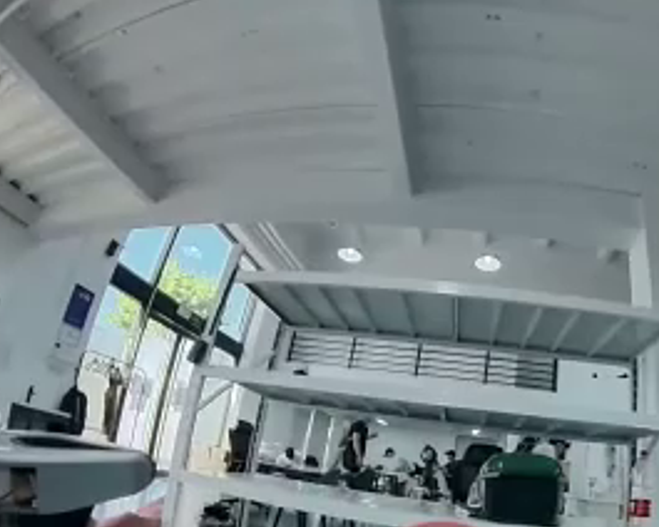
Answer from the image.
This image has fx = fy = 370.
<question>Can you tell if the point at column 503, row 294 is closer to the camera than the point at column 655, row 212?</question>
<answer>yes</answer>
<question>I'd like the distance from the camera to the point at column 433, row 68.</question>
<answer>around 1.71 metres</answer>
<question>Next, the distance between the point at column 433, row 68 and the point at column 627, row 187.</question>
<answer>around 1.28 metres</answer>
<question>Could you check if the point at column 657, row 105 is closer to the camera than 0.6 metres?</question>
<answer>no</answer>
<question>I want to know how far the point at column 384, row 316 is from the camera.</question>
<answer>around 1.74 metres</answer>
